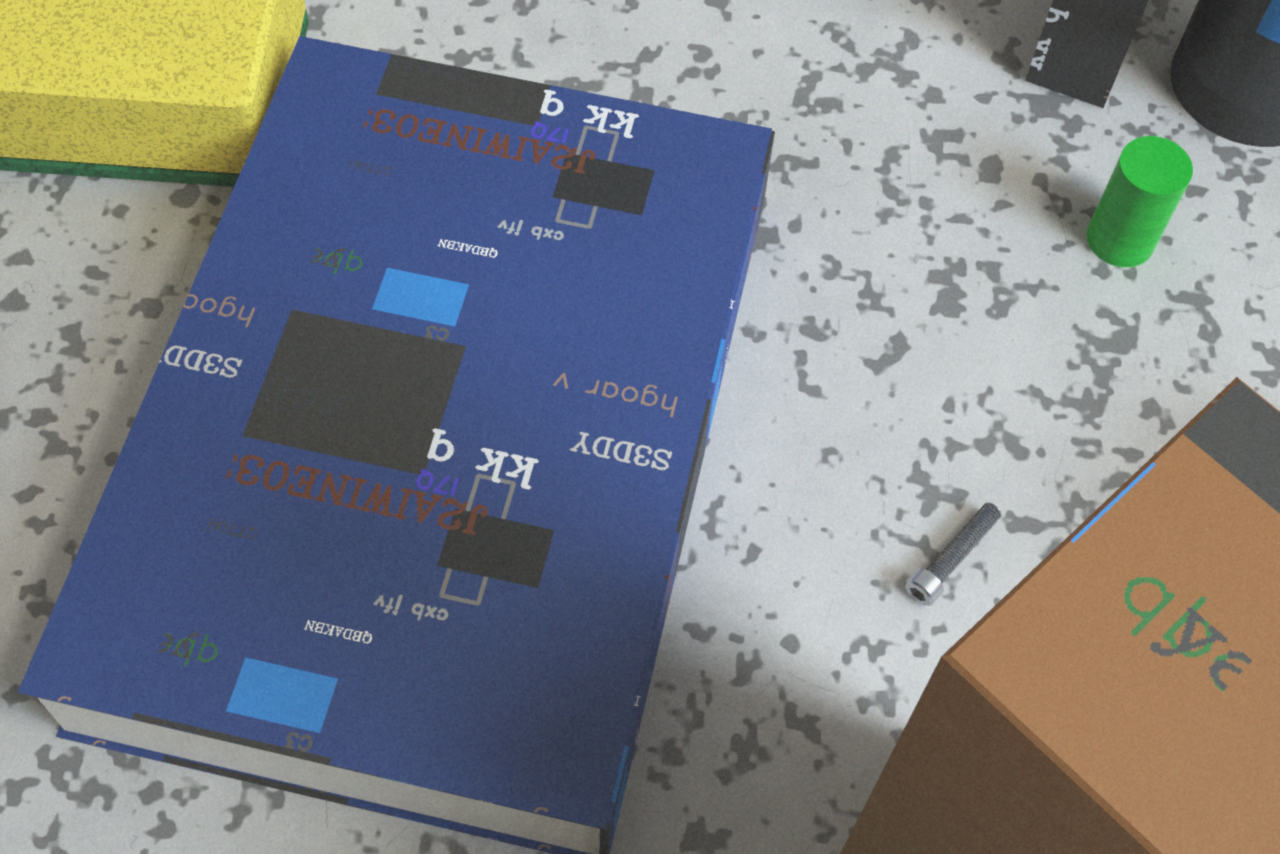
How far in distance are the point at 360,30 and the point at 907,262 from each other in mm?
191

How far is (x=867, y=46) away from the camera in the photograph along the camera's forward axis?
54.2 centimetres

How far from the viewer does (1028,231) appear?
508 mm

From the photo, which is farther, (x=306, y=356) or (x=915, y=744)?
(x=306, y=356)

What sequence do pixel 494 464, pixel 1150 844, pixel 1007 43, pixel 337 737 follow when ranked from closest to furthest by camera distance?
1. pixel 1150 844
2. pixel 337 737
3. pixel 494 464
4. pixel 1007 43

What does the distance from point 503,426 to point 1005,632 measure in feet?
0.72

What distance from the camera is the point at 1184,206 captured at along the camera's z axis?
51.5cm

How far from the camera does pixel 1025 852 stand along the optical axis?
0.826 feet

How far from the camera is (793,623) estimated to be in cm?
44.5

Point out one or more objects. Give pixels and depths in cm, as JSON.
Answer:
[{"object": "book", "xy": [420, 452], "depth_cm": 42.8}]

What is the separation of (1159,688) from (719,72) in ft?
1.12

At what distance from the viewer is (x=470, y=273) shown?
0.46m

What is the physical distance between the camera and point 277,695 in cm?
39.6

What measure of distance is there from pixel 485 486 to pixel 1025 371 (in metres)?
0.17

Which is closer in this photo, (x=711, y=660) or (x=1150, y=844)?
(x=1150, y=844)

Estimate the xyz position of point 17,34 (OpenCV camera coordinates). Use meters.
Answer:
(-0.179, -0.113, 0.481)

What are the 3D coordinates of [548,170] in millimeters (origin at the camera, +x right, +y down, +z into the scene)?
(-26, -72, 473)

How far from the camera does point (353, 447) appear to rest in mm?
428
